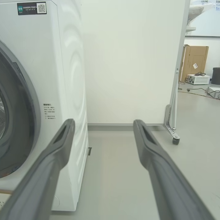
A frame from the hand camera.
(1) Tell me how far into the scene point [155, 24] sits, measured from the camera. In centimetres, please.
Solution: 89.9cm
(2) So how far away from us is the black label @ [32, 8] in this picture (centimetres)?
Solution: 29.6cm
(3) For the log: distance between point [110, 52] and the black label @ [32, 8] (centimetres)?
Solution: 67.8cm
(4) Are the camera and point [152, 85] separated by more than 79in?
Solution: No
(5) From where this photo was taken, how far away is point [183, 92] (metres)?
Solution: 2.244m
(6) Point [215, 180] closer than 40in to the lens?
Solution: Yes
